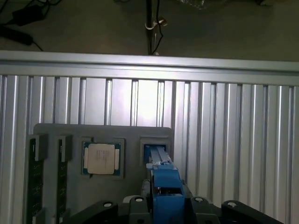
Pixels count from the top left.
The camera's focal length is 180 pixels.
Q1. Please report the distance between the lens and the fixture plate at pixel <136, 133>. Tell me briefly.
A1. That's 0.269 m.

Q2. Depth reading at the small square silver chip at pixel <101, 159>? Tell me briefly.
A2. About 0.254 m from the camera.

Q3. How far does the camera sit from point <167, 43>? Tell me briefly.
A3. Estimated at 1.091 m.

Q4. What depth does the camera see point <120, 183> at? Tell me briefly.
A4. It's roughly 0.266 m from the lens.

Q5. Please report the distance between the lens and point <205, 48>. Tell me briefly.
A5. I'd say 1.094 m.

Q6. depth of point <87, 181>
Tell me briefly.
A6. Estimated at 0.266 m.

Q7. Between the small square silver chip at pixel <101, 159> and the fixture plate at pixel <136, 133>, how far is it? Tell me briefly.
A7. Best guess: 0.060 m.

